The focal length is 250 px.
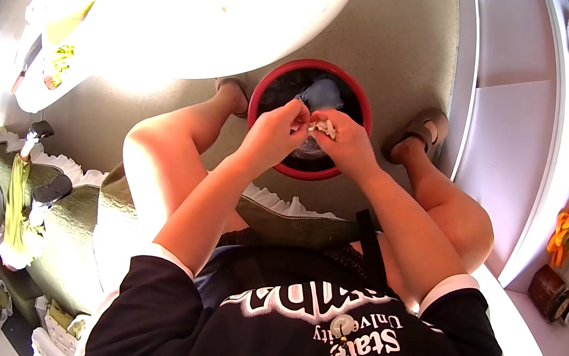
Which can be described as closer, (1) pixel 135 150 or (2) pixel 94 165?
(1) pixel 135 150

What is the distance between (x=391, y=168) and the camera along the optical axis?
769 millimetres

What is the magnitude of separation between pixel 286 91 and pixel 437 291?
444 millimetres

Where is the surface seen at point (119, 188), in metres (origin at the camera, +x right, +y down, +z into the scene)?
(-0.396, 0.017, 0.497)

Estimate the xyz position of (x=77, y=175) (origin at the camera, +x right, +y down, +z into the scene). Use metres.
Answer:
(-0.740, -0.031, 0.654)

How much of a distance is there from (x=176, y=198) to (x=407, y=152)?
1.829 ft

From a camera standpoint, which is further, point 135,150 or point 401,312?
point 135,150

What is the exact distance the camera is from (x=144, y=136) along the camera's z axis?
1.102 ft

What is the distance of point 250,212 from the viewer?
0.526 meters

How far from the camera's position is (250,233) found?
47.0 centimetres

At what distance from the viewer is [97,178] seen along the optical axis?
69.2 centimetres

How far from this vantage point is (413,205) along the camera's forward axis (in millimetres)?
305

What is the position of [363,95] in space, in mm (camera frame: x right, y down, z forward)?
(147, -154, 423)

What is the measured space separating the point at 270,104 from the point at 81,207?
631mm

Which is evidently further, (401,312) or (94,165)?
(94,165)

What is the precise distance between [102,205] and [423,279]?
67.2 cm

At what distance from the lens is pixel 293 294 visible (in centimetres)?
23.5

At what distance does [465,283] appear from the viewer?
23.3 centimetres

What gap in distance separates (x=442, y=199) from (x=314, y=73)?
338 millimetres

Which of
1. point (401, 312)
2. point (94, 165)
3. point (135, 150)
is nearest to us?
point (401, 312)

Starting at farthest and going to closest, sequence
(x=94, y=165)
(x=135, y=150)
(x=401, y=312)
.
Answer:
(x=94, y=165) > (x=135, y=150) > (x=401, y=312)

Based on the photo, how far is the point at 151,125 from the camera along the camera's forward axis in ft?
1.151

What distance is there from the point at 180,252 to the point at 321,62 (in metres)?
0.394
